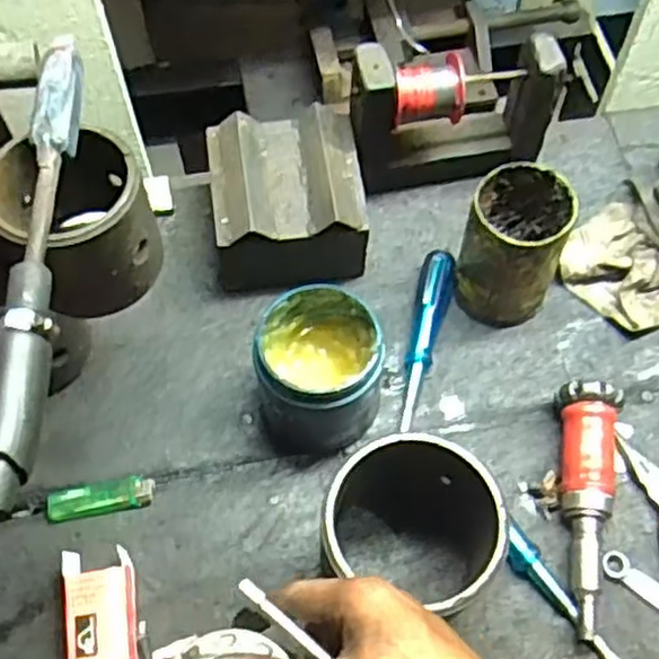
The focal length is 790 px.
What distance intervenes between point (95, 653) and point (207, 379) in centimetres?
22.3

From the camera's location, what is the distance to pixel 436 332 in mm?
652

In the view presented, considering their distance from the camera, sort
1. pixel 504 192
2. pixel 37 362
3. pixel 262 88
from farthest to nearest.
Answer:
pixel 262 88 > pixel 504 192 > pixel 37 362

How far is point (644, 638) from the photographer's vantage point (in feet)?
1.756

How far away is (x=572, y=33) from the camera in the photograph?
1.192m

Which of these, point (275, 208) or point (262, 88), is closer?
point (275, 208)

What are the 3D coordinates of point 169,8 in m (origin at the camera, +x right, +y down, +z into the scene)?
(-0.402, -0.804, 2.022)

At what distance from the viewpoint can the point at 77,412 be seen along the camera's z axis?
2.032 feet

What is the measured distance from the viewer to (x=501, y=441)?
610 millimetres

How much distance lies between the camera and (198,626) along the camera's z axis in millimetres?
546

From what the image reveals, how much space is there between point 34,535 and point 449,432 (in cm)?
32.7

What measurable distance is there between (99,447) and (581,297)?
16.47 inches

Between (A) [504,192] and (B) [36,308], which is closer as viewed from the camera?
(B) [36,308]

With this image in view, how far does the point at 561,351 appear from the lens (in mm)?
647

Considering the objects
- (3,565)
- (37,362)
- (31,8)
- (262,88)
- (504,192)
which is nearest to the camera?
(37,362)

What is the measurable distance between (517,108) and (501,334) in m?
0.188

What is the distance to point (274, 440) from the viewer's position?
605 mm

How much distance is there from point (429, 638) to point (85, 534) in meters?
0.317

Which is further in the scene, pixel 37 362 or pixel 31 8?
pixel 31 8

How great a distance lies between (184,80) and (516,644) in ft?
6.112

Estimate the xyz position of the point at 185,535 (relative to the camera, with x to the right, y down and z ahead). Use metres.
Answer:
(-0.108, 0.154, 0.578)

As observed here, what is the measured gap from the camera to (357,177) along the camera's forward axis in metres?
0.637

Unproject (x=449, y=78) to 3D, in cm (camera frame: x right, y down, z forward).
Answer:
(9.2, -19.2, 61.9)
